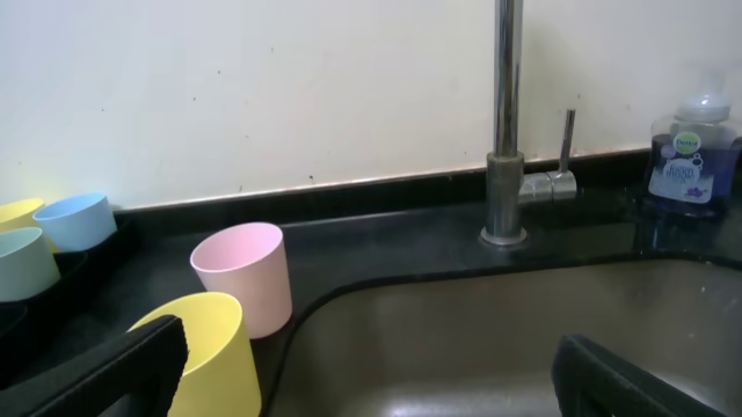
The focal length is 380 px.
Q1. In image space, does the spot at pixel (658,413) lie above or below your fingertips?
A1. In the photo, the spot at pixel (658,413) is below the fingertips.

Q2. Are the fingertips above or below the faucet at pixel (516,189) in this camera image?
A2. The fingertips appear below the faucet at pixel (516,189) in the camera image.

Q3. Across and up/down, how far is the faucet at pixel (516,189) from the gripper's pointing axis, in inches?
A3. Go 5.7 inches right and 3.4 inches down.

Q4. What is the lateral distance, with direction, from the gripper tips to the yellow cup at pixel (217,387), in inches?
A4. That's 3.4 inches left.

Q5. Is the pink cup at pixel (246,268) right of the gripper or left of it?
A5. Left.

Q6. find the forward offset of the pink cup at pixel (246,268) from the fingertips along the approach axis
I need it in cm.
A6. Still 16.7 centimetres.

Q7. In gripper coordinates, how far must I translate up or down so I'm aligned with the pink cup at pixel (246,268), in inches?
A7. You'd move 4.0 inches down.

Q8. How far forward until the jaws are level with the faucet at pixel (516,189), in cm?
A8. It's 28.7 centimetres.

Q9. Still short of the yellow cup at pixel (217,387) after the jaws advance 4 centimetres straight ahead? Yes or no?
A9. Yes

